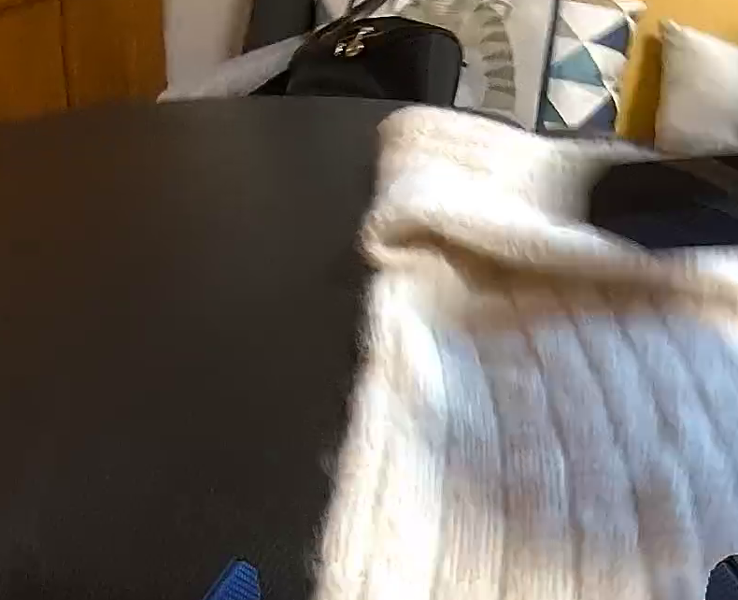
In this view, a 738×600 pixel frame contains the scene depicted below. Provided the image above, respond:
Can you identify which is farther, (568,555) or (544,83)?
(544,83)

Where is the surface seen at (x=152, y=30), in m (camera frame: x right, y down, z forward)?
(-0.552, -0.674, 1.246)

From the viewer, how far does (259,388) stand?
18.1 centimetres

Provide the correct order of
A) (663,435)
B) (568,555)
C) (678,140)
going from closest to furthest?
1. (568,555)
2. (663,435)
3. (678,140)

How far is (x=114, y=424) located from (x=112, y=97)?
124.0 cm

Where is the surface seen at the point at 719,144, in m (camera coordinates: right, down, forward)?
(0.501, -0.255, 0.724)

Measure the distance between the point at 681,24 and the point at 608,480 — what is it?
932 mm

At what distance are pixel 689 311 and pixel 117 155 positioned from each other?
0.393 m

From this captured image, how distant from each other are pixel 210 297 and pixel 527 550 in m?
0.157

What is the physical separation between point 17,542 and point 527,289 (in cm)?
18.8

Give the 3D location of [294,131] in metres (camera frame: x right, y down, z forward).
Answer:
(-0.058, -0.127, 0.420)

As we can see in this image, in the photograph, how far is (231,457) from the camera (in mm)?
157

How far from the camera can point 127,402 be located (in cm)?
17.8

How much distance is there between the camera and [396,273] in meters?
0.211

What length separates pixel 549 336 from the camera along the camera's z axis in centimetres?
18.3

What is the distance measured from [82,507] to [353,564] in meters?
0.082

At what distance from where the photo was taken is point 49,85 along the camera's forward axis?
3.148 ft

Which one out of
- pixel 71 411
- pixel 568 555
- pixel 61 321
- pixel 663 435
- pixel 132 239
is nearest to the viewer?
pixel 568 555

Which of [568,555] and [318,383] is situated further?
[318,383]

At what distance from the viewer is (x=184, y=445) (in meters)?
0.162

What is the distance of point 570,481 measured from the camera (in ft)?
0.447

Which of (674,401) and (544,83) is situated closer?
(674,401)

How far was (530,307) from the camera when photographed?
0.196 meters
